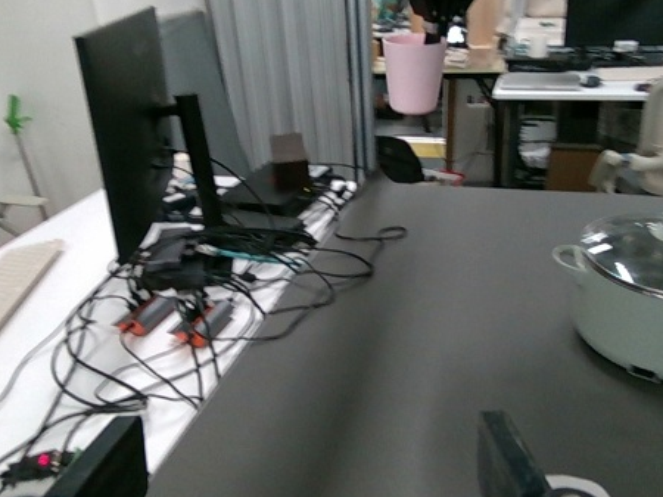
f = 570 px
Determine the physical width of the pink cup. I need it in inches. 2.6 in.
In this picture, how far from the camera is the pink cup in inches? 26.7 in.
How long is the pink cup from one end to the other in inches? 3.8 in.
